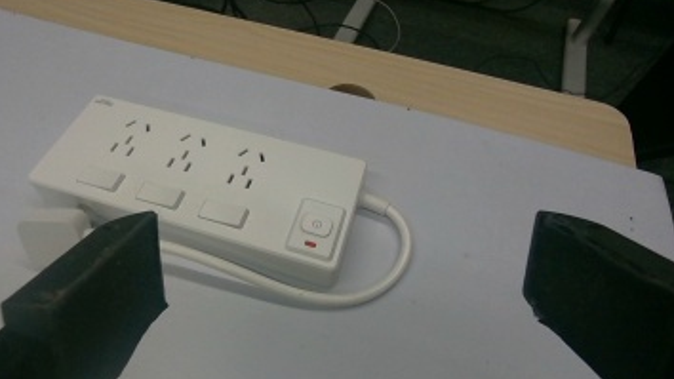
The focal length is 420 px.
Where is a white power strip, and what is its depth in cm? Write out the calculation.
Pixel: (252, 197)
Endpoints: (48, 154), (347, 230)
Apparent size = √((347 - 48)² + (230 - 154)²) = 309 px
True size ≈ 21.1 cm
Depth = focal length · true size / apparent size = 420 · 21.1 / 309 = 28.7 cm
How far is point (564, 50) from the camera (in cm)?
139.8
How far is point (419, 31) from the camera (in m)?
1.47
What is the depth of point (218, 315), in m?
0.25
